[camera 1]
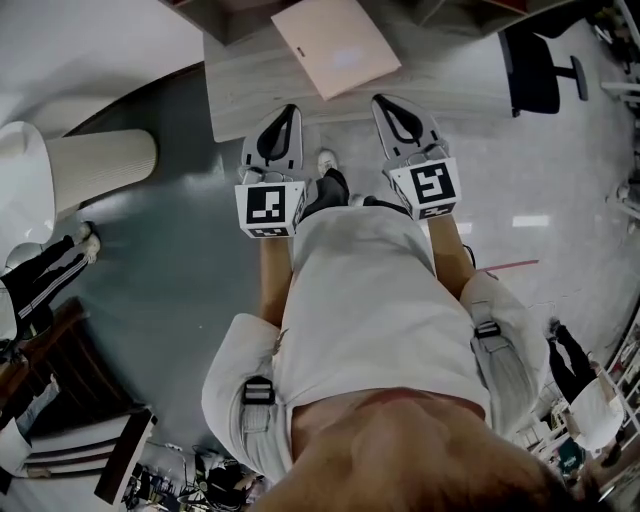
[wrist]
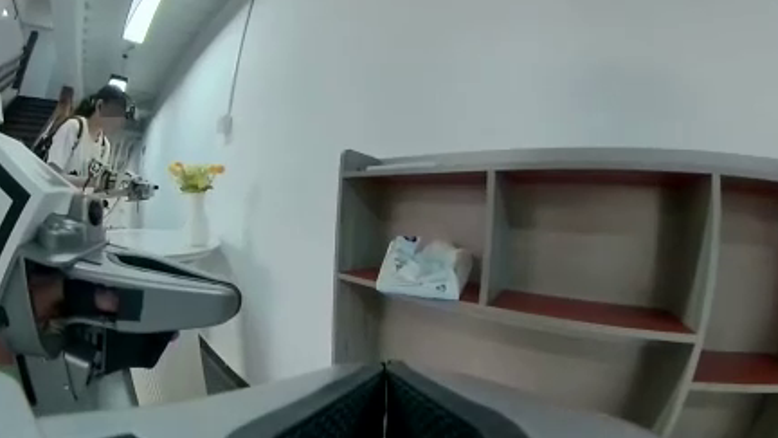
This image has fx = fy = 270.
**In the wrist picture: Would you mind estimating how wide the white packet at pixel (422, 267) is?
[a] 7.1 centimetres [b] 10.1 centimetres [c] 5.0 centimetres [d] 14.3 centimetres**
[d]

